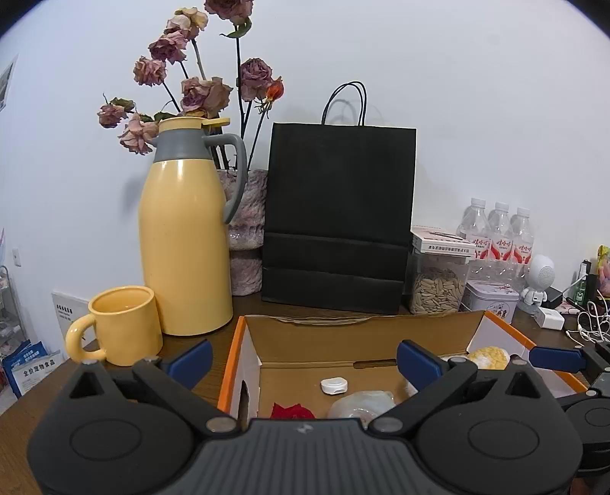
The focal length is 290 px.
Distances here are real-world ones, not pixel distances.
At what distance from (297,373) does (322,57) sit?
23.57 inches

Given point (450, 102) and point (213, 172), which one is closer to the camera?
point (213, 172)

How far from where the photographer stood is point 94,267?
0.722m

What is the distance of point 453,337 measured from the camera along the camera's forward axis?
34.2 cm

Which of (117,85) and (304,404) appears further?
(117,85)

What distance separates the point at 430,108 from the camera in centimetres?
47.2

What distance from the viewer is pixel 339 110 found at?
50.5 centimetres

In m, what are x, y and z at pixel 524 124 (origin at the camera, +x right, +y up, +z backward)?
(0.500, 0.345, -0.433)

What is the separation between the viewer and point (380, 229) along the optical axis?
0.455m

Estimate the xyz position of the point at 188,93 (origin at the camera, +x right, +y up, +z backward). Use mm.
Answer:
(-178, 276, -339)

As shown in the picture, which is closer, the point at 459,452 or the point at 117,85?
the point at 459,452

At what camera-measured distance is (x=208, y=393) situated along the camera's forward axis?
10.77 inches

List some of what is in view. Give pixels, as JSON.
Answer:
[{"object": "crumpled clear bag", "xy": [362, 406]}]

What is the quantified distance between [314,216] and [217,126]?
218mm

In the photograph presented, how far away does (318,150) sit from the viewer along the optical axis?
44.4 cm

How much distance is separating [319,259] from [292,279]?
0.061 metres

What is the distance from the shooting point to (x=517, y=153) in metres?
0.459

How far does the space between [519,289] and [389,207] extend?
38.9cm
